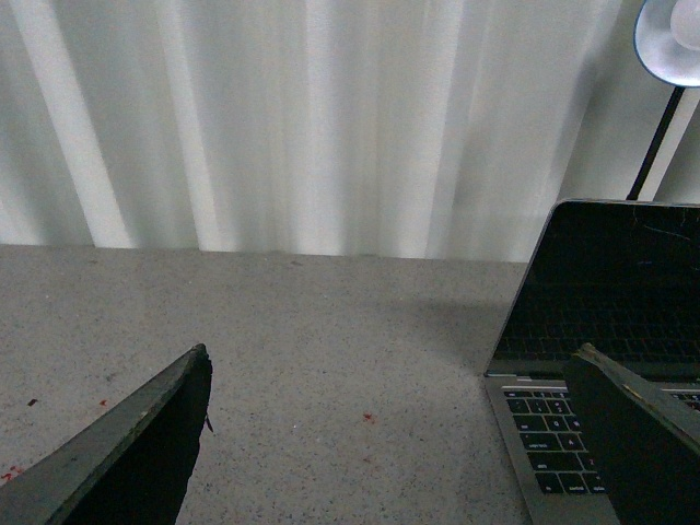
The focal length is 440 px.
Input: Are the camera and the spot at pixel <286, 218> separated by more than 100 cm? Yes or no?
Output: no
